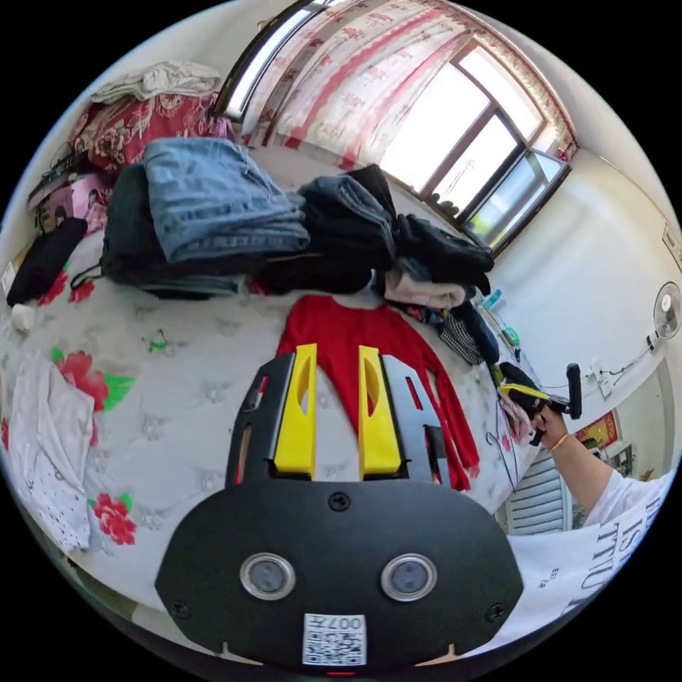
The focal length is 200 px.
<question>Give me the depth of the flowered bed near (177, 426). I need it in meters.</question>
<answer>That's 0.241 m.</answer>
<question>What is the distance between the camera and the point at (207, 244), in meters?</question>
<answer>0.261 m or so.</answer>
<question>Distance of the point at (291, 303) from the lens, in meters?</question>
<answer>That's 0.531 m.</answer>
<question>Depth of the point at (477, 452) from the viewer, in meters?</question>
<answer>0.503 m.</answer>
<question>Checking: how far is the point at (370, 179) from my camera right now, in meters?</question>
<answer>I'd estimate 0.462 m.</answer>
